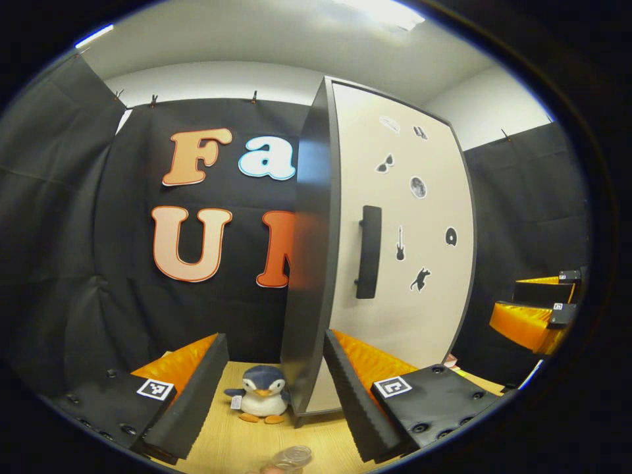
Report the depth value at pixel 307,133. 20.2 inches
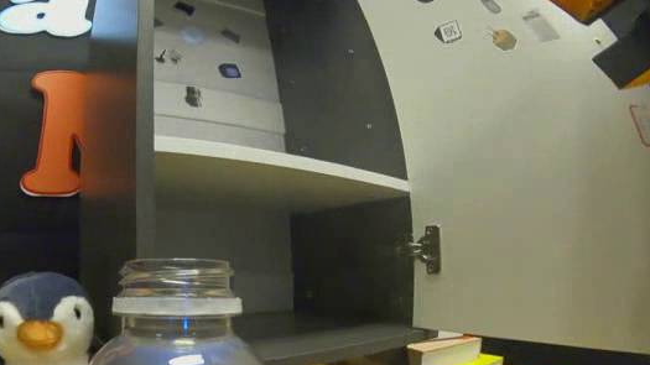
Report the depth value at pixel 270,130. 27.8 inches
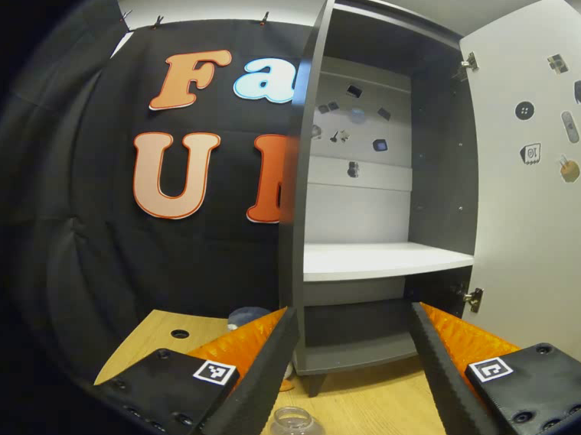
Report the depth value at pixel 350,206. 23.3 inches
